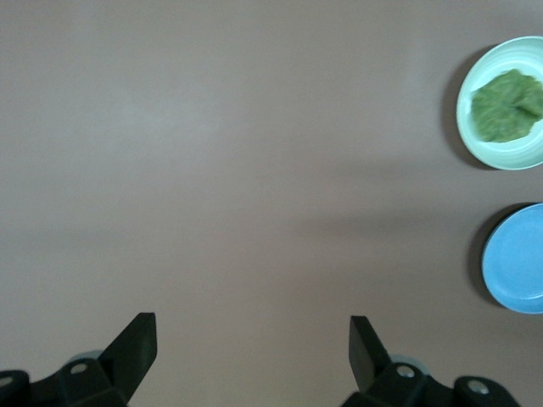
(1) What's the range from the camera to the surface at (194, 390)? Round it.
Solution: about 63 cm
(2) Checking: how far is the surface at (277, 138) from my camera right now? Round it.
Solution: about 54 cm
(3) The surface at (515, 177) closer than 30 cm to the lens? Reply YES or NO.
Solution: NO
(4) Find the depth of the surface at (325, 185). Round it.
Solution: about 56 cm
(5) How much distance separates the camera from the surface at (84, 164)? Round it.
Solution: about 55 cm
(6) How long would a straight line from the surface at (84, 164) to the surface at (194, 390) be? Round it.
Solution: about 46 cm
